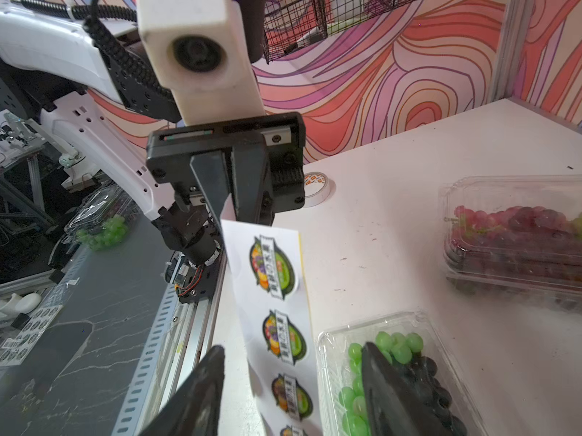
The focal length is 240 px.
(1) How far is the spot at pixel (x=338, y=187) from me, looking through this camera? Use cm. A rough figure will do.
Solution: Approx. 56 centimeters
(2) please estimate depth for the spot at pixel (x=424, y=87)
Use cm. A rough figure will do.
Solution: Approx. 63 centimeters
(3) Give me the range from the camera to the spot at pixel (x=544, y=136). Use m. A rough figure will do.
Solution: Approx. 0.47 meters
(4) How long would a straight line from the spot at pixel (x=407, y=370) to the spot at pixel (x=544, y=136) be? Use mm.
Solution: Approx. 529 millimeters
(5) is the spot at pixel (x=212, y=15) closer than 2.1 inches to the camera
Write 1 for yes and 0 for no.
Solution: 0
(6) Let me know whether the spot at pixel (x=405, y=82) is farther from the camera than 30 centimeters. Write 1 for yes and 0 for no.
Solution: 1
